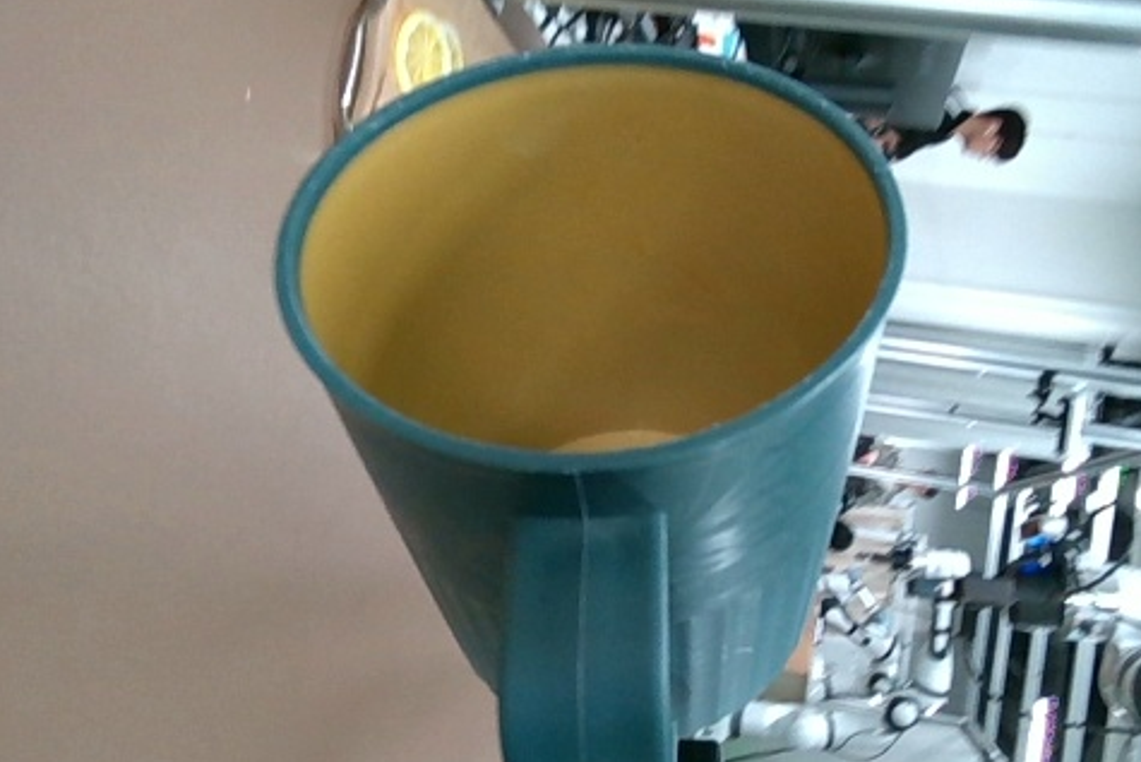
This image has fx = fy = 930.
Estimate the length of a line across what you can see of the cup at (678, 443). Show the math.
Physical size ≈ 10.4 cm
Endpoints: (500, 61), (782, 664)
Size in the image = √((782 − 500)² + (664 − 61)²) = 666 px
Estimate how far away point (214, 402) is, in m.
0.483
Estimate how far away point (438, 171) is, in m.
0.142
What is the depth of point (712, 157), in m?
0.158
